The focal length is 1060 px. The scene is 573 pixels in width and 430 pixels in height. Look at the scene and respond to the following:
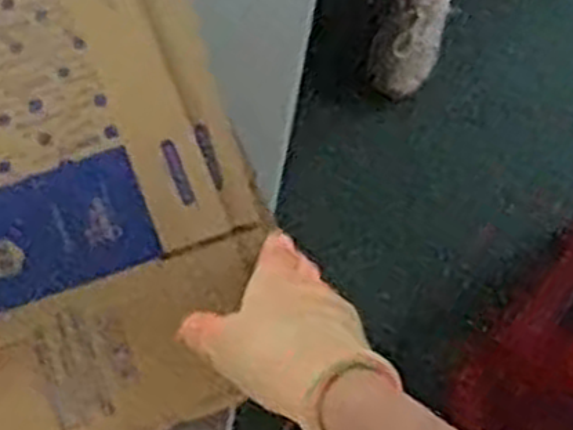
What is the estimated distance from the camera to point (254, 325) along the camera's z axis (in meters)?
0.53

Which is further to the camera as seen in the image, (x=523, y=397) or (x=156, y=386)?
(x=523, y=397)

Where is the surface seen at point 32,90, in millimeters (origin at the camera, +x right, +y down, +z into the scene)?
(-158, -77, 647)

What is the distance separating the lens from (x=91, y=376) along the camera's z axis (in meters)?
0.59

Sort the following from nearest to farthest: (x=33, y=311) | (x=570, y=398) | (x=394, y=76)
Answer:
(x=33, y=311)
(x=570, y=398)
(x=394, y=76)

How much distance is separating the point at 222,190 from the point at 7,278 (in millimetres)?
139

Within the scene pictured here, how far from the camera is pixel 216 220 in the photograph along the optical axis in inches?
24.92

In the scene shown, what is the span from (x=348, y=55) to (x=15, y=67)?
87.8 cm

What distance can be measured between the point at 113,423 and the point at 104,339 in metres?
0.05

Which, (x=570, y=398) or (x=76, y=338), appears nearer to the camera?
(x=76, y=338)

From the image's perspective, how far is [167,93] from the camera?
65.1 cm

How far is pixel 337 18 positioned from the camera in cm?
144.9

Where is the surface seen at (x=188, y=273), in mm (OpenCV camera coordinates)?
(-58, 34, 621)

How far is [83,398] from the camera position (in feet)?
1.94

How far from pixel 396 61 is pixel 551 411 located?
1.753 feet

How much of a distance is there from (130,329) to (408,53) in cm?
96.9

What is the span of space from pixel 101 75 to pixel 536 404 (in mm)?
798

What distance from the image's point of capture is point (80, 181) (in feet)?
2.07

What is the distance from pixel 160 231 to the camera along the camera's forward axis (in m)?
0.62

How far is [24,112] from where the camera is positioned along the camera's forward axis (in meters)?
0.64

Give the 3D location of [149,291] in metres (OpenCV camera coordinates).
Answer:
(-0.080, 0.044, 0.615)

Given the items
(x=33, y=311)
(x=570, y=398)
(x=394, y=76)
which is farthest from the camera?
(x=394, y=76)

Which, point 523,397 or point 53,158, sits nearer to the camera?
point 53,158
